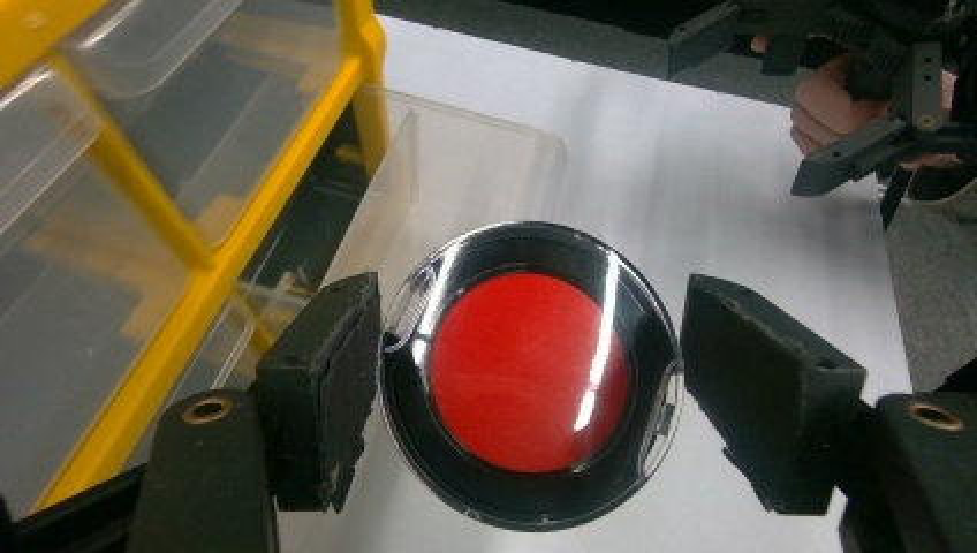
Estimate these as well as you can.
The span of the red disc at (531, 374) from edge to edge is 3.4 cm.
